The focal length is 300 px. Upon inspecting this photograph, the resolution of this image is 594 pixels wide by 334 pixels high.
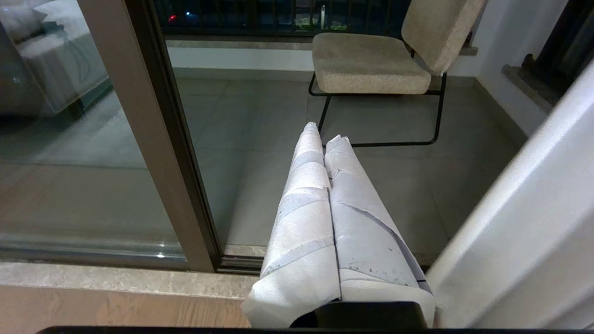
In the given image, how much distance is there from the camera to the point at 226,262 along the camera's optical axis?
1.085m

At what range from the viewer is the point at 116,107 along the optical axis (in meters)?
1.701

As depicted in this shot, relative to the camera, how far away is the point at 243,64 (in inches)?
86.38

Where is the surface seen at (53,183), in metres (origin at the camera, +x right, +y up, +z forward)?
(-1.109, -0.077, 1.374)

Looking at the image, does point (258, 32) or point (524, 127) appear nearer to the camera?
point (524, 127)

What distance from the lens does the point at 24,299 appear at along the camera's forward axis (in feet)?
3.196

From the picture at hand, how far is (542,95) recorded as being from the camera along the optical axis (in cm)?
141.2

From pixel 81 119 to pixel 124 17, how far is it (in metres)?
1.513

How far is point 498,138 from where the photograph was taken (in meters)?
1.650

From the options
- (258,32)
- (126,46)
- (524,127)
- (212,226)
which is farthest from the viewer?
(258,32)

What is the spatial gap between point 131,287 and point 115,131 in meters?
0.991

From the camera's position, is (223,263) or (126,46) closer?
(126,46)

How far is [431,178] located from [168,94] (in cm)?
121.8

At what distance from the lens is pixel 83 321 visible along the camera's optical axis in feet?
3.020

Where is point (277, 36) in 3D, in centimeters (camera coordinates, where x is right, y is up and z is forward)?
(-13.0, 90.1, 212.2)

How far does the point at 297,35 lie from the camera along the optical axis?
6.999 ft

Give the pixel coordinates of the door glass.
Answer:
(258,139)

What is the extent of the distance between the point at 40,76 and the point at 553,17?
8.173 feet
